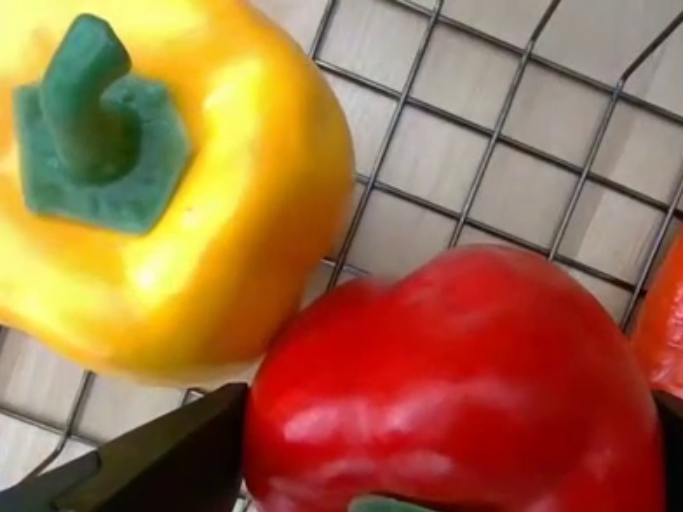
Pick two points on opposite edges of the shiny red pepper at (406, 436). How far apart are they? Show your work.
Real span ~ 6.6 cm
Opposite edges: (244, 436), (659, 436)
Apparent span = 659 - 244 = 415 px
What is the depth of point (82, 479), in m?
0.07
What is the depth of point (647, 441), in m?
0.09
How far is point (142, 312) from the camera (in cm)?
9.1
